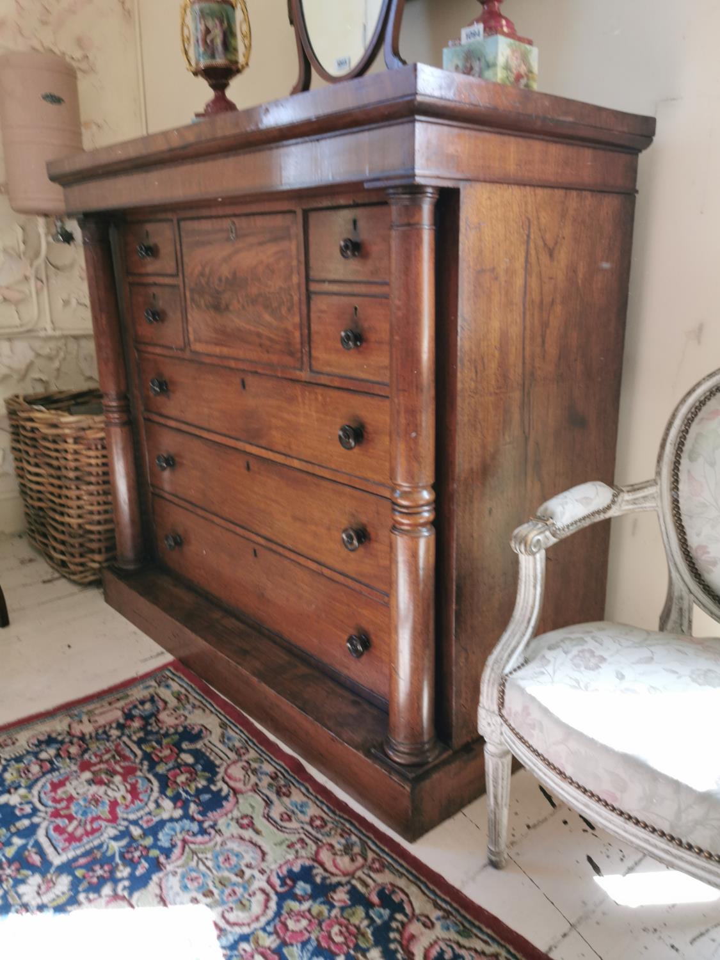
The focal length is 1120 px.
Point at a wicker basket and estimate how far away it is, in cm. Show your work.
Location: (64, 480)
Endpoints: (49, 393), (84, 582)
Size in the image = √((84 - 49)² + (582 - 393)²) = 192 px
Real size ≈ 47.9 cm
Distance from the camera = focal length × real size / size in the image = 1120 × 47.9 / 192 = 279.4 cm
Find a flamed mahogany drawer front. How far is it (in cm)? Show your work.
Location: (274, 413)
Endpoints: (140, 376), (388, 445)
Size in the image = √((388 - 140)² + (445 - 376)²) = 257 px
Real size ≈ 47.2 cm
Distance from the camera = focal length × real size / size in the image = 1120 × 47.2 / 257 = 205.7 cm
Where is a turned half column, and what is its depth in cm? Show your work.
Location: (414, 480)
Endpoints: (414, 187), (414, 763)
Size in the image = 763 - 187 = 576 px
Real size ≈ 88.5 cm
Distance from the camera = focal length × real size / size in the image = 1120 × 88.5 / 576 = 172.1 cm
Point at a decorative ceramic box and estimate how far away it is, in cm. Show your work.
Location: (495, 61)
Endpoints: (443, 53), (537, 66)
Size in the image = √((537 - 443)² + (66 - 53)²) = 95 px
Real size ≈ 15.4 cm
Distance from the camera = focal length × real size / size in the image = 1120 × 15.4 / 95 = 181.6 cm
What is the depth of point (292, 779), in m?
1.965
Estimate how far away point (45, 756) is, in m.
2.055
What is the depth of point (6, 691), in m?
2.279
